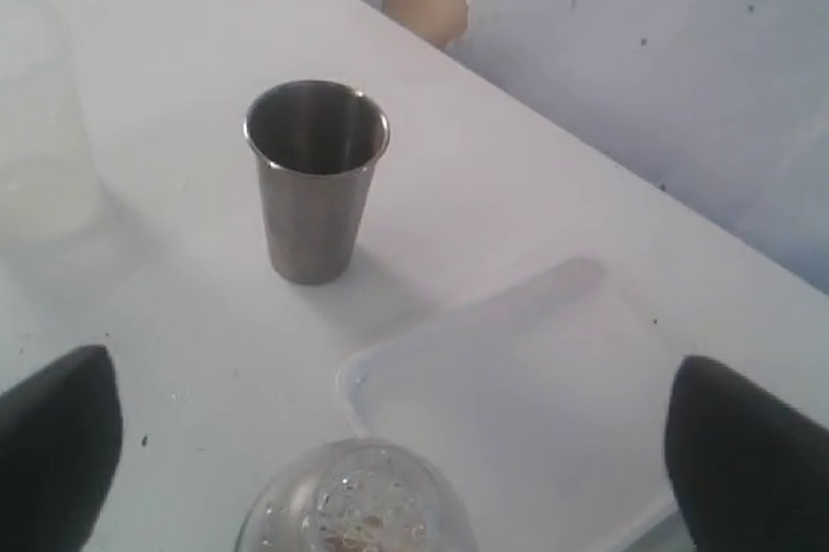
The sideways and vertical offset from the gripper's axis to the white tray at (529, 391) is 9.4 centimetres to the right and 19.2 centimetres down.
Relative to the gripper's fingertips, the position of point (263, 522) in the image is lower.
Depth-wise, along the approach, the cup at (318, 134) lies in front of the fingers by 37.3 centimetres.
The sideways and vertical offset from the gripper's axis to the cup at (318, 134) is 4.5 centimetres to the left and 3.4 centimetres down.
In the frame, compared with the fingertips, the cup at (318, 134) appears higher.
